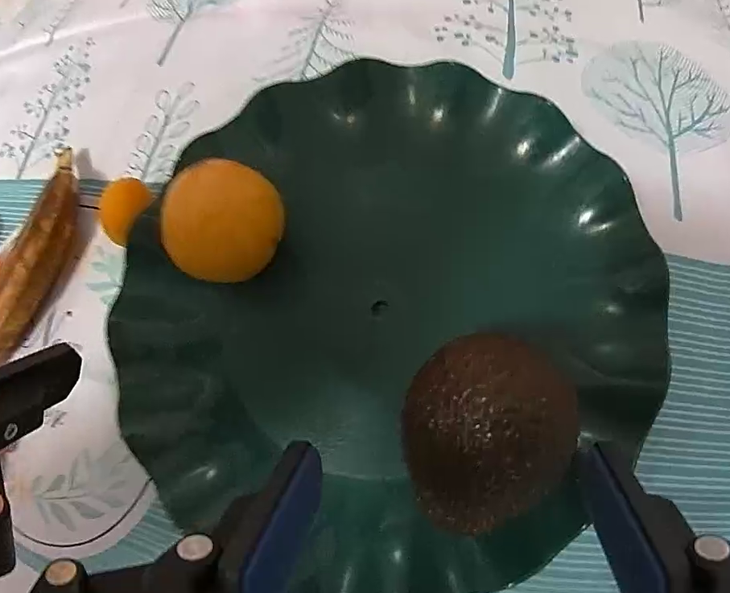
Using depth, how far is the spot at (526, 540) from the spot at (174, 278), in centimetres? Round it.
Straight line: 19 centimetres.
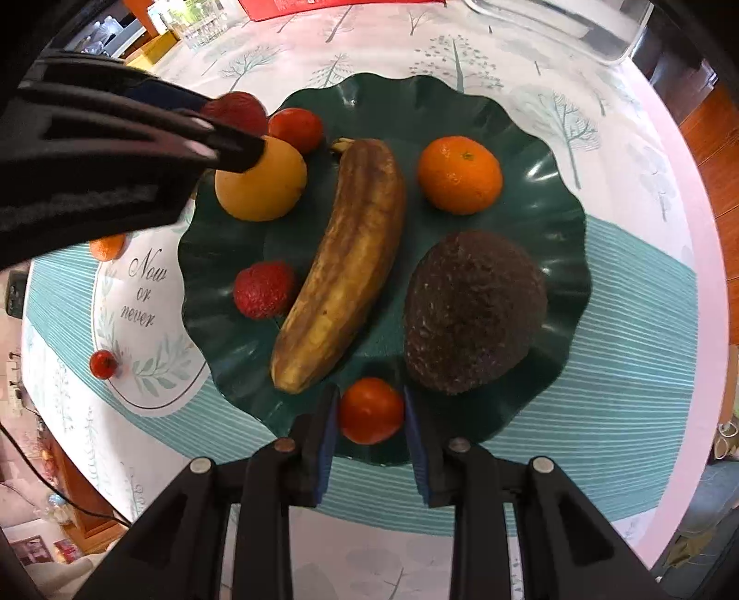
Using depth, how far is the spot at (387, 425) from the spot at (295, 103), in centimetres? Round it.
Straight line: 21 centimetres.
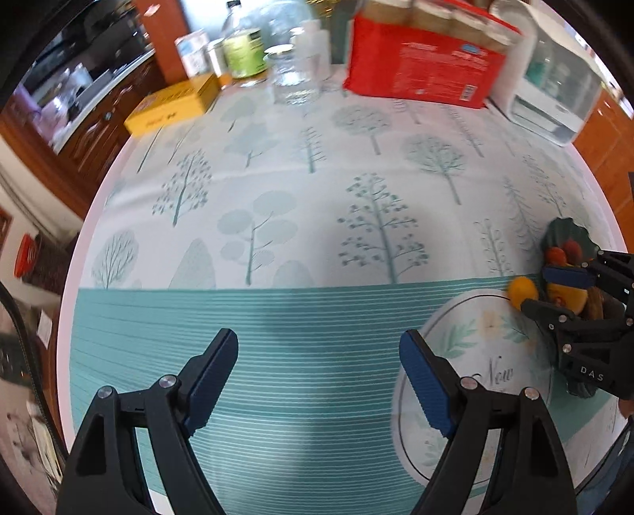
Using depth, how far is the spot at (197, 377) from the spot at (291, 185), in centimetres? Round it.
Straight line: 22 centimetres.
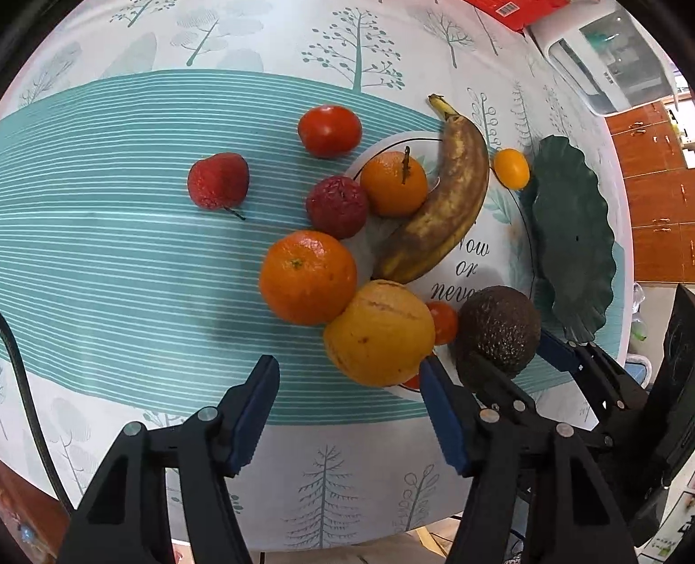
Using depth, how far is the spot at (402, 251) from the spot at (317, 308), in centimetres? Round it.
Straight line: 6 centimetres.
